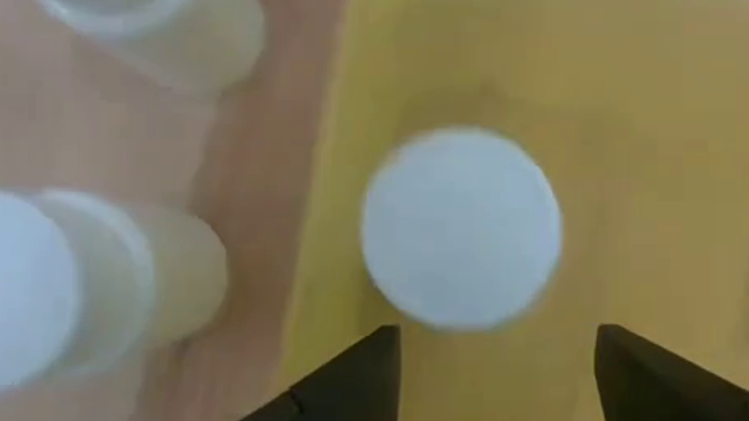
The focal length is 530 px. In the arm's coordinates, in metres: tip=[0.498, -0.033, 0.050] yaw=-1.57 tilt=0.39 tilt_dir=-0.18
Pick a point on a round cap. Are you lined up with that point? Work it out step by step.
Round cap: at (0, 272)
Where the gripper would land: (469, 317)
Gap right in the image ≈ -0.088 m
Gap up in the image ≈ 0.015 m
Image right, in the arm's axes = (cos(yaw), sin(yaw)) = (cos(-1.57), sin(-1.57)) = (0.001, -1.000)
Image up, in the arm's axes = (-sin(yaw), cos(yaw)) = (1.000, 0.001)
Move = gap right × image right + gap up × image up = -0.088 × (0.001, -1.000) + 0.015 × (1.000, 0.001) = (0.015, 0.088) m
New position = tip + move = (0.498, -0.033) + (0.015, 0.088) = (0.513, 0.055) m
Length of the move = √(0.015² + 0.088²) = 0.089 m
Lined up (within 0.02 m)? 0.089 ≥ 0.02, so no
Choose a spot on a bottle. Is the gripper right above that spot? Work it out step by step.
Bottle: at (164, 7)
Where the gripper would land: (469, 317)
Gap right in the image ≈ -0.069 m
Gap up in the image ≈ 0.070 m
Image right, in the arm's axes = (cos(yaw), sin(yaw)) = (cos(-1.57), sin(-1.57)) = (0.001, -1.000)
Image up, in the arm's axes = (-sin(yaw), cos(yaw)) = (1.000, 0.001)
Move = gap right × image right + gap up × image up = -0.069 × (0.001, -1.000) + 0.070 × (1.000, 0.001) = (0.070, 0.069) m
New position = tip + move = (0.498, -0.033) + (0.070, 0.069) = (0.568, 0.036) m
Length of the move = √(0.070² + 0.069²) = 0.098 m
Lined up (within 0.02 m)? 0.098 ≥ 0.02, so no
